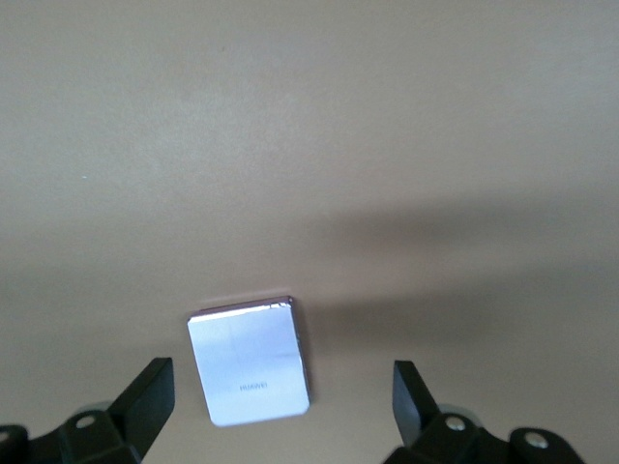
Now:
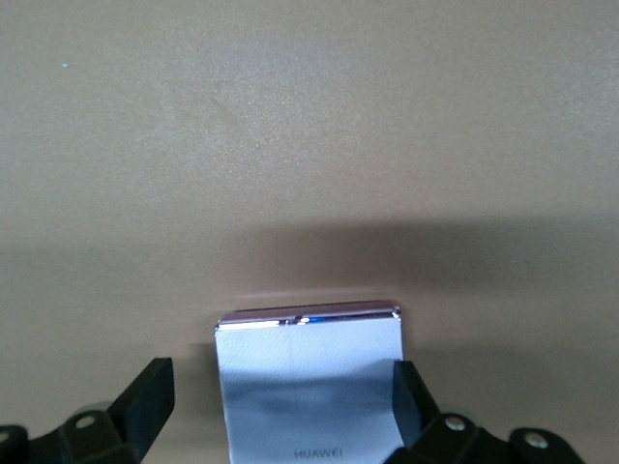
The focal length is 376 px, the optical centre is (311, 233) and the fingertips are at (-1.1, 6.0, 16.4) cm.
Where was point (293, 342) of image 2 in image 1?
[258, 326]
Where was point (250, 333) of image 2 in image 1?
[220, 321]
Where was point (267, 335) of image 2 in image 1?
[235, 322]
